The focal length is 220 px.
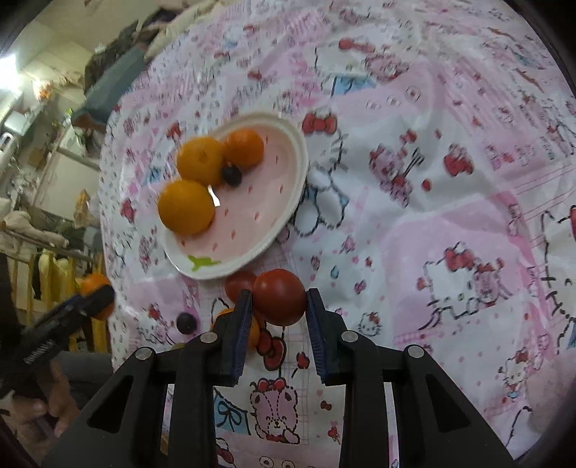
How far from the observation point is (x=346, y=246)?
15.9 centimetres

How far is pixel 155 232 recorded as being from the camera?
279mm

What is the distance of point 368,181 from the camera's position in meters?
0.170

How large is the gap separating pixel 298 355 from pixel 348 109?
227mm

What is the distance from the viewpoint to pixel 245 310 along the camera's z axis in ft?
0.329

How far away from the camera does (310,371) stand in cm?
14.9

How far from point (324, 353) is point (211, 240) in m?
0.192

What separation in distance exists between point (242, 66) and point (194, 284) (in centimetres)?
36.2

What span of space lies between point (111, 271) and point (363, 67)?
0.478m

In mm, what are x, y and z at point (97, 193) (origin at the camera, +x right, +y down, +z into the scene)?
(-1674, -431, 1501)

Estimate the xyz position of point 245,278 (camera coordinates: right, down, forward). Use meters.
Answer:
(-0.028, 0.032, 0.183)

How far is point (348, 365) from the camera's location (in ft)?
0.217

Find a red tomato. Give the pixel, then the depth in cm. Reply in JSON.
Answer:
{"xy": [279, 296], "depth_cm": 11.1}

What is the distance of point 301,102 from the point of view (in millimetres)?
219

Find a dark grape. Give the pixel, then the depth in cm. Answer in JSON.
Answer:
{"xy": [187, 323], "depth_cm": 21.2}

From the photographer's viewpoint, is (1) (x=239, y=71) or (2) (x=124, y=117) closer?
(1) (x=239, y=71)

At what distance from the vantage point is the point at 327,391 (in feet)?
0.434

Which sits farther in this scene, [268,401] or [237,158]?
[237,158]

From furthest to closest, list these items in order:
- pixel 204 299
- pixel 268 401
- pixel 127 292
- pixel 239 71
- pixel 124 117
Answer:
pixel 124 117 > pixel 239 71 > pixel 127 292 > pixel 204 299 > pixel 268 401
